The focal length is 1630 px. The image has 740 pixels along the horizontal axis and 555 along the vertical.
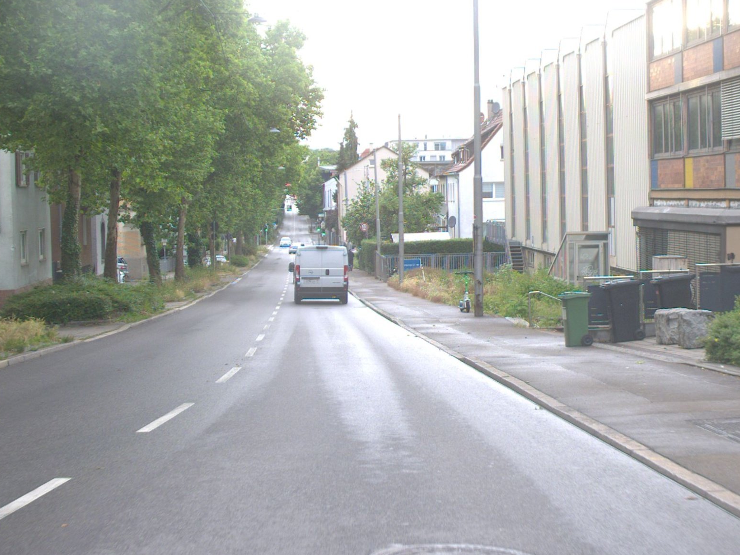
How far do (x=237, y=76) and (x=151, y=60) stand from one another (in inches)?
1121

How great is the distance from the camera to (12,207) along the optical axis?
208 feet

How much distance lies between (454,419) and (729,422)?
271cm

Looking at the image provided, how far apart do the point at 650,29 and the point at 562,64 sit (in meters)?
21.0

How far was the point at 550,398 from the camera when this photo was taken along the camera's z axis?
17.1 m

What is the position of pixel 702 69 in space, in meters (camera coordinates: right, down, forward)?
(10.26, -6.37, 50.38)

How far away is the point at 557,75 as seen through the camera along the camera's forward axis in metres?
79.4

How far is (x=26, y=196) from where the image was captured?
63.5 m

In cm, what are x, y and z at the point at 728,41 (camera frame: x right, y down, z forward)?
(1038, -680, 4725)

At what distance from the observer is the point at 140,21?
37.8 metres

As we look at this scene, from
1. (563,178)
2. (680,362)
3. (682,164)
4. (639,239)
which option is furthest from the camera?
(563,178)

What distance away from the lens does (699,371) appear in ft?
64.8

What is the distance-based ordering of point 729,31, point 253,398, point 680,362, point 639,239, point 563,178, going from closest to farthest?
point 253,398
point 680,362
point 729,31
point 639,239
point 563,178

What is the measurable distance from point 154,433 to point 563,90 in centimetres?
6637

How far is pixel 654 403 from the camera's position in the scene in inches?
621

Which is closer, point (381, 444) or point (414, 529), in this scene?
point (414, 529)

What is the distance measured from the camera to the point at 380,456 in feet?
40.9

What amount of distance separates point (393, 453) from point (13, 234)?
5291cm

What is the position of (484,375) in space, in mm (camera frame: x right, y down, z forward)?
(1513, 1288, 21692)

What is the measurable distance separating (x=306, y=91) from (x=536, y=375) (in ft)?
197

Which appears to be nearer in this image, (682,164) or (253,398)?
(253,398)

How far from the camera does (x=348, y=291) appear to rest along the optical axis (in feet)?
203

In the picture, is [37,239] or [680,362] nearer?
[680,362]
